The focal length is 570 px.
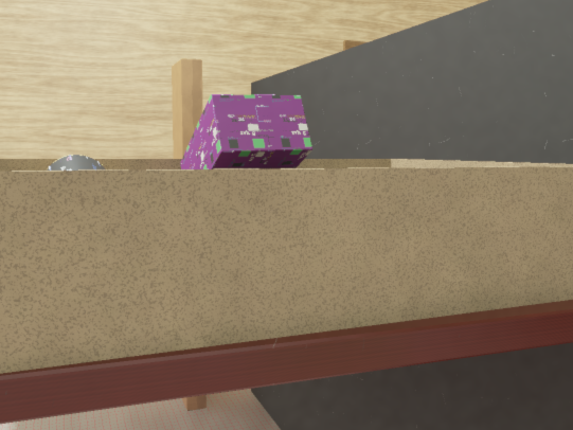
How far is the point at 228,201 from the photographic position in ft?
1.254

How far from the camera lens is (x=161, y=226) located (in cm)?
36.6

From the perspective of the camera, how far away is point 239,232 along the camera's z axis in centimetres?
38.8

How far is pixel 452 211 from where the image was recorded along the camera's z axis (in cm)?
45.9

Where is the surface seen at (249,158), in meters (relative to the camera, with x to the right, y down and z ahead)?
(-0.038, -0.058, 0.592)

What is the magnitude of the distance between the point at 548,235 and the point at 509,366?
1.647 feet

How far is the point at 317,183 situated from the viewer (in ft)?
1.337

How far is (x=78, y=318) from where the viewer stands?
351 millimetres

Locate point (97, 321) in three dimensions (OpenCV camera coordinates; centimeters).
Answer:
(-11.8, 6.7, 35.6)

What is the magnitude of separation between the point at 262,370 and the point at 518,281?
24.5cm

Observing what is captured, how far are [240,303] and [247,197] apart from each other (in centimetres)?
7.3

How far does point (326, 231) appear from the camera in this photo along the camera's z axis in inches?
16.33

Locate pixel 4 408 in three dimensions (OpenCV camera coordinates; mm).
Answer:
(-167, 115, 333)

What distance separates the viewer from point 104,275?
35.5 cm

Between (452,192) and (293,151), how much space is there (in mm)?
194

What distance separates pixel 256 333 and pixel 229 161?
237 mm

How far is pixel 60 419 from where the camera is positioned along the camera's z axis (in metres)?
2.007
